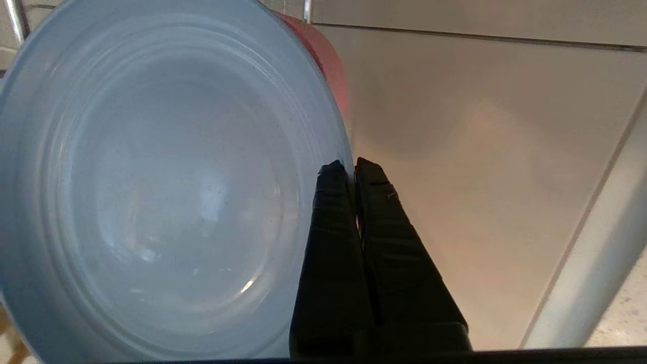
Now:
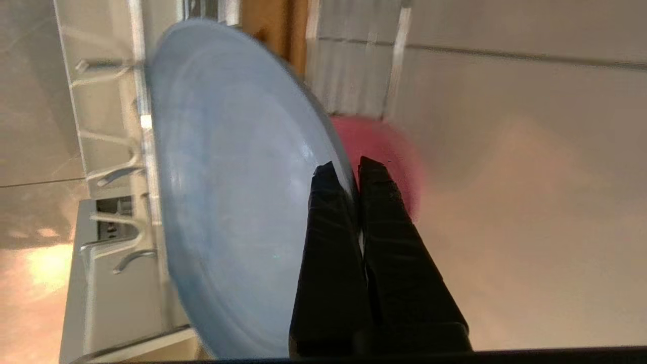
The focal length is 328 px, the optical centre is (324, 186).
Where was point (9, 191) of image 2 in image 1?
out of view
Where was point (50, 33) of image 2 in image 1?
out of view
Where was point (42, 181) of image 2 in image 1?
out of view
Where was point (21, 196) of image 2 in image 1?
out of view
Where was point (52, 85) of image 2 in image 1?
out of view
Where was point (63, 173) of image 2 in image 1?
hidden
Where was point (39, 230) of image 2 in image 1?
out of view
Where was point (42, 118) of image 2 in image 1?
out of view
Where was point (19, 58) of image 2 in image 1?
out of view
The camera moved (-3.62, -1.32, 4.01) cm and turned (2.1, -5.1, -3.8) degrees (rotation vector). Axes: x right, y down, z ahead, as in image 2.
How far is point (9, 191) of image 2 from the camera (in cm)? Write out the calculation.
Match in image 1: out of view, so can't triangulate
Depth ≈ 61.6 cm
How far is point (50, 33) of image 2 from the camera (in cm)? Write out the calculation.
Match in image 1: out of view, so can't triangulate
Depth ≈ 54.3 cm
